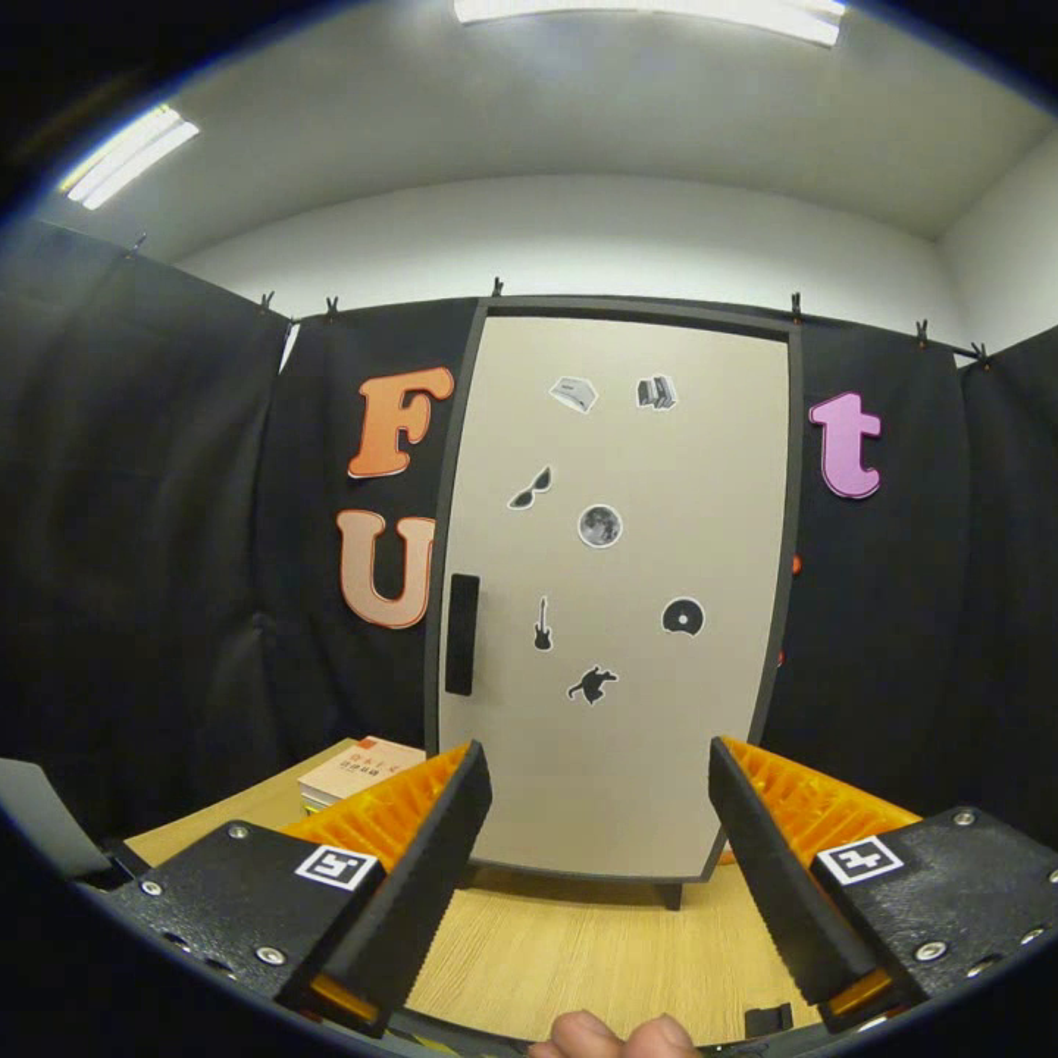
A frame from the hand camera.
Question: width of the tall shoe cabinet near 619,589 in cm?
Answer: 30.6 cm

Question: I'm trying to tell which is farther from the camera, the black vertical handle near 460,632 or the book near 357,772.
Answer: the book

